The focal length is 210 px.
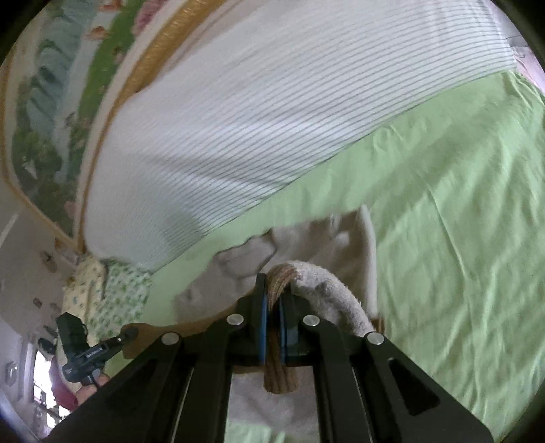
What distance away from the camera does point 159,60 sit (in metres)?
0.394

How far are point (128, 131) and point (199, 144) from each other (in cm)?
17.4

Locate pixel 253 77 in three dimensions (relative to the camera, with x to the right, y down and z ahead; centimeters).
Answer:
(-2.5, -23.4, 27.2)

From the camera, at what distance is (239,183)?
0.404m

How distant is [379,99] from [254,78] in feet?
0.669

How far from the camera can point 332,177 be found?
1.104 ft

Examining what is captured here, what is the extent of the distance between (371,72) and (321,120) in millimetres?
125

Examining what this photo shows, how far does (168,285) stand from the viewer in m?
0.580

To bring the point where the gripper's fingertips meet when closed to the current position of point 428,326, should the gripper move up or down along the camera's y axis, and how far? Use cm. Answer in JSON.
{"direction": "down", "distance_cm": 6.6}

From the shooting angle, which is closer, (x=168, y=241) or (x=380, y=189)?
(x=380, y=189)

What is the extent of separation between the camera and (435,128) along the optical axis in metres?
0.224

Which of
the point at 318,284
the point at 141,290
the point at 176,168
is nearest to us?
the point at 318,284

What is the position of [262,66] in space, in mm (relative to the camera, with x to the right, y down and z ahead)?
(-11, -248, 261)

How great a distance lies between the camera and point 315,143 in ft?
1.093

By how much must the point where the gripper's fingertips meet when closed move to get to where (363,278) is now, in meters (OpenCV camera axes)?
(0.099, 0.020, 0.074)

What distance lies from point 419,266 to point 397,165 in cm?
15.9

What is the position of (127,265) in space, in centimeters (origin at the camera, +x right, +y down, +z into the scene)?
(-56.0, 15.8, 68.2)

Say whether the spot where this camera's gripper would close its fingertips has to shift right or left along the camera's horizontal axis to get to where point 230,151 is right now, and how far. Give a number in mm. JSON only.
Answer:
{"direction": "left", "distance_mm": 70}

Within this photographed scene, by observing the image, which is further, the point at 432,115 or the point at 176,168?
the point at 176,168

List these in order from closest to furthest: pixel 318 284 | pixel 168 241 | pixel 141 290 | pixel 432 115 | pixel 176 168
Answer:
pixel 318 284 → pixel 432 115 → pixel 176 168 → pixel 168 241 → pixel 141 290

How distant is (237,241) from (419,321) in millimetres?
373

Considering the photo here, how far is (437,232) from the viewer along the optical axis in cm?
18.6

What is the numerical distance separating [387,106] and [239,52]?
0.258 meters

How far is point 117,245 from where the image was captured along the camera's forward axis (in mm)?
554

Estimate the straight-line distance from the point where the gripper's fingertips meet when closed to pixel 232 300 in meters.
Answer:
0.279

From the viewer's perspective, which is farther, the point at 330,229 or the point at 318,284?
the point at 330,229

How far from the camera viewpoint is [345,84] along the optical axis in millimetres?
258
